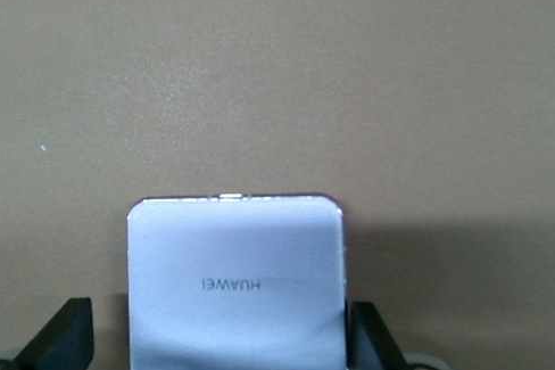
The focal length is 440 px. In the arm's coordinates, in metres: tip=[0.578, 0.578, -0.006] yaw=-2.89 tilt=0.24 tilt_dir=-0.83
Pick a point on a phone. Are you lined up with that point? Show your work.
Phone: at (235, 299)
Spot straight below the gripper: (226, 312)
Gap right in the picture ~ 0.006 m
Gap up in the picture ~ 0.009 m
Picture right, in the arm's axes = (cos(yaw), sin(yaw)) = (cos(-2.89), sin(-2.89)) = (-0.969, -0.249)
Picture up, in the arm's axes = (-sin(yaw), cos(yaw)) = (0.249, -0.969)
Move = gap right * picture right + gap up * picture up = 0.006 * (-0.969, -0.249) + 0.009 * (0.249, -0.969) = (-0.004, -0.010) m
Goal = tip + move = (0.578, 0.578) + (-0.004, -0.010) = (0.574, 0.568) m
Distance to move = sqrt((-0.004)**2 + (-0.010)**2) = 0.011 m
Lined up (within 0.02 m)? 0.011 < 0.02, so yes
